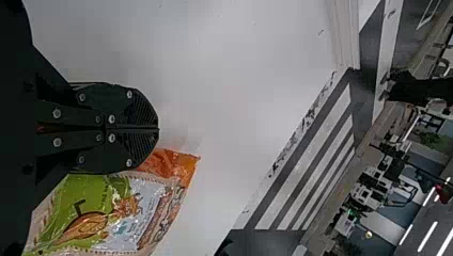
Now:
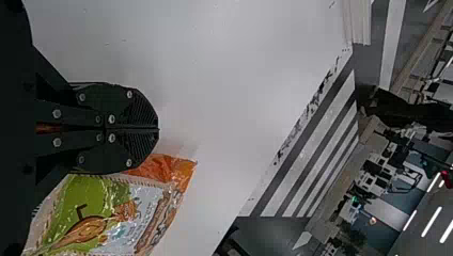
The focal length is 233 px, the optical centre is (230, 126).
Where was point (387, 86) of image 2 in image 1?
[382, 101]
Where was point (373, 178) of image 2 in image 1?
[369, 191]
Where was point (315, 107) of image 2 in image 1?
[311, 120]
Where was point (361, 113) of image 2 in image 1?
[357, 126]
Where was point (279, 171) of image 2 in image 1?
[274, 183]
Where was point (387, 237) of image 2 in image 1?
[383, 251]
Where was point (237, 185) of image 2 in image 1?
[225, 206]
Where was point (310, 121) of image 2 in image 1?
[306, 133]
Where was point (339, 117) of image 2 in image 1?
[334, 130]
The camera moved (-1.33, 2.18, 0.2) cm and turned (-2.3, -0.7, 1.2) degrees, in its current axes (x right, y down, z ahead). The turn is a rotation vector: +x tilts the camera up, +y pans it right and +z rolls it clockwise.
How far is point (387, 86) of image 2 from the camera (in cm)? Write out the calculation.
Same point in image 1: (382, 101)
Lens distortion: small
With the camera's turn undone = (382, 101) rotated by (2.3, 0.7, -1.2) degrees = (386, 88)
Shift in y = 88 - 86 = 2 px, too small to triangulate
Estimated depth ~ 522.9 cm
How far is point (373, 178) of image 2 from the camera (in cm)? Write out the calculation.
Same point in image 1: (369, 191)
Lens distortion: small
With the camera's turn undone = (369, 191) rotated by (2.3, 0.7, -1.2) degrees = (373, 179)
Shift in y = 179 - 178 = 1 px, too small to triangulate
Estimated depth ~ 777.5 cm
